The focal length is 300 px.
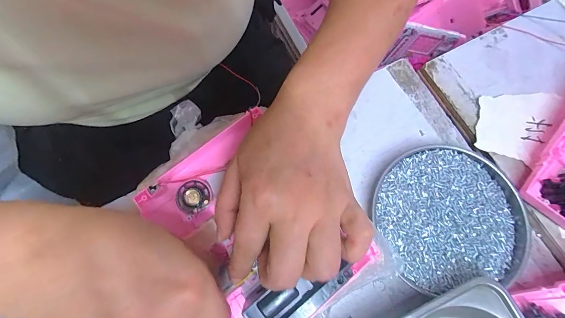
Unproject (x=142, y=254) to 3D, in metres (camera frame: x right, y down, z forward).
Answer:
(-0.073, 0.050, 0.157)

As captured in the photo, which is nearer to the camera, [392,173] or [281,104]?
[281,104]

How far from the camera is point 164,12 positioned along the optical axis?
20.3cm

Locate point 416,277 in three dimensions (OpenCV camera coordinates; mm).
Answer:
(114, 101, 253)

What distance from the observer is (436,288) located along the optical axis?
0.25 meters

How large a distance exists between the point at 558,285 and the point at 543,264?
1.79 inches

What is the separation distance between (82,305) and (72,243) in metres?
0.03

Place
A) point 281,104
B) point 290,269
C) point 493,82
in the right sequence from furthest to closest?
point 493,82
point 281,104
point 290,269

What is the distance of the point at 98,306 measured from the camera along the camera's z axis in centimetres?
14.5

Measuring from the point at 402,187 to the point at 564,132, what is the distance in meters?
0.16

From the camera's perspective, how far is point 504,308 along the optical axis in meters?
0.23

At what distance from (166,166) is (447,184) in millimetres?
260

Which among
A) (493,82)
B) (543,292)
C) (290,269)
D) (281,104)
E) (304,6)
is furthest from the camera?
(304,6)

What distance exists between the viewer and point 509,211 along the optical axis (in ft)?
0.90

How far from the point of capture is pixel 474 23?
2.169ft

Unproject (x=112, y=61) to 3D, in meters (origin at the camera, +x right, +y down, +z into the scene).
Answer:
(-0.120, -0.069, 0.212)

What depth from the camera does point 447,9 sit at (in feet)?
2.15

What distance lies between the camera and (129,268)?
0.499 ft

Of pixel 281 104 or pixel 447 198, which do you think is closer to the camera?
pixel 281 104

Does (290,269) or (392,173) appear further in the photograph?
(392,173)

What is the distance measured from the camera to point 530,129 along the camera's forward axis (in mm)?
303

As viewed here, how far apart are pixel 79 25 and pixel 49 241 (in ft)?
0.42
